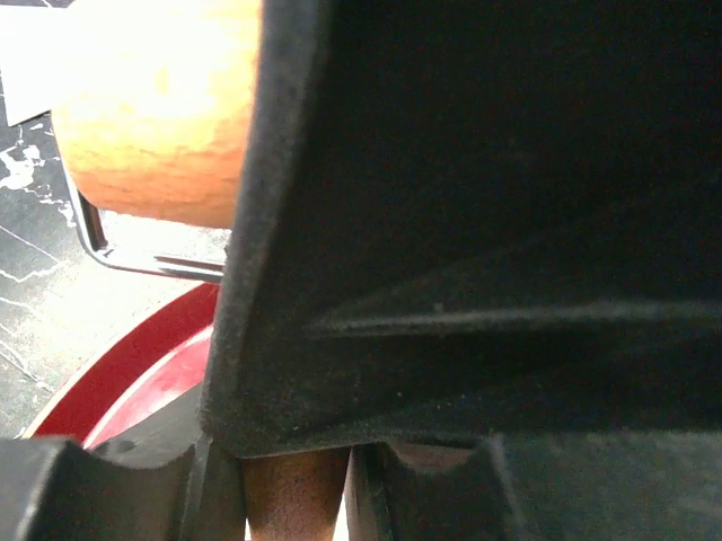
How far away from the viewer does point (184, 388) sit? Report lengths in mm. Answer: 186 mm
Point (382, 228) — depth? Report lengths in mm. Answer: 39 mm
How much is the distance from point (556, 194) to point (382, 228)? Report lengths in mm. Answer: 13 mm
Please report the distance between the lens and point (556, 194). Report lengths in mm. Answer: 36 mm
How far away does point (598, 516) sit from the point where this was shot? Report lengths in mm. Answer: 31 mm
Identify the one closer to the camera: point (547, 365) or point (84, 281). Answer: Point (547, 365)
How far into the scene is point (407, 129), counting from the camera? Report lengths in mm. Answer: 33 mm
